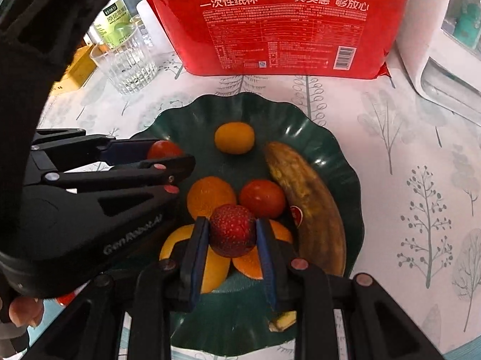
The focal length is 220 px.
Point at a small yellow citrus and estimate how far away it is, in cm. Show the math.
Pixel: (234, 137)
Endpoints: (213, 138), (254, 138)
Span in the image = 254 − 213 = 41 px
Actual span ≈ 3.8 cm
Distance from the camera = focal length × actual span ÷ span in the image = 220 × 3.8 ÷ 41 = 20.4 cm
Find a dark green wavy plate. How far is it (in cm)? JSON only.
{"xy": [196, 120], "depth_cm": 22.7}
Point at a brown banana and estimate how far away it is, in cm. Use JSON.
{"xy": [306, 202], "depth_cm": 14.5}
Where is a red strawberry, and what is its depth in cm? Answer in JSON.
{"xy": [232, 230], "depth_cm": 11.2}
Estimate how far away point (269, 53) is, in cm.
22.6
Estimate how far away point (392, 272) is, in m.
0.14
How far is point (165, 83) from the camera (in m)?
0.29
